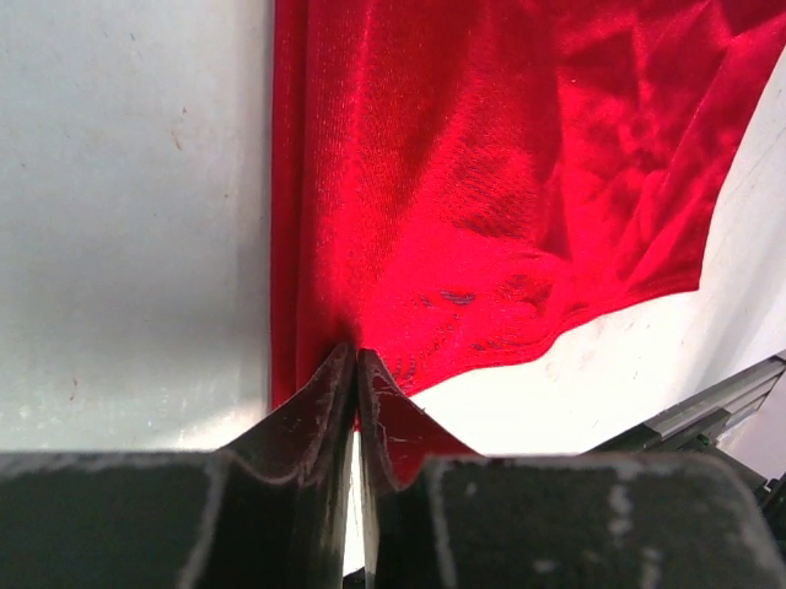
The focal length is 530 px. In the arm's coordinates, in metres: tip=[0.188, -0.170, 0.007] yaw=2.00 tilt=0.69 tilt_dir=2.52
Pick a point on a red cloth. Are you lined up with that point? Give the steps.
Red cloth: pixel (509, 131)
Spot straight below the gripper: (346, 357)
Error right in the picture ≈ 0.052 m
Error up in the picture ≈ 0.056 m
Picture right, in the arm's axes = (cos(yaw), sin(yaw)) = (cos(2.00), sin(2.00)) = (-0.416, 0.909)
Picture up, in the arm's axes = (-sin(yaw), cos(yaw)) = (-0.909, -0.416)
Move = error right × picture right + error up × picture up = 0.052 × (-0.416, 0.909) + 0.056 × (-0.909, -0.416) = (-0.073, 0.024) m
Goal = tip + move = (0.188, -0.170) + (-0.073, 0.024) = (0.115, -0.146) m
Distance to move = √((-0.073)² + 0.024²) = 0.077 m
Lined up (within 0.02 m)? 0.077 ≥ 0.02, so no
